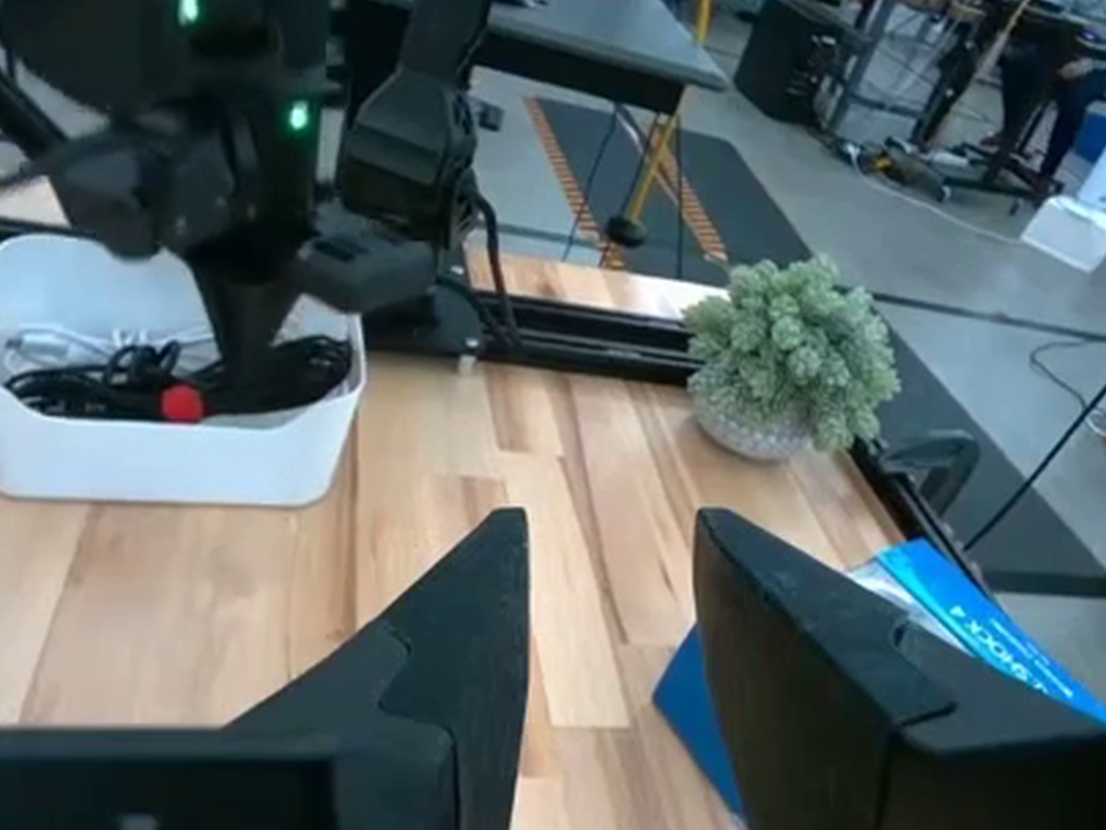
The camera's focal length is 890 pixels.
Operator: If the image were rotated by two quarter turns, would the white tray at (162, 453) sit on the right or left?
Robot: right
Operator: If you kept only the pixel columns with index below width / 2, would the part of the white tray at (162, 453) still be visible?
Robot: yes
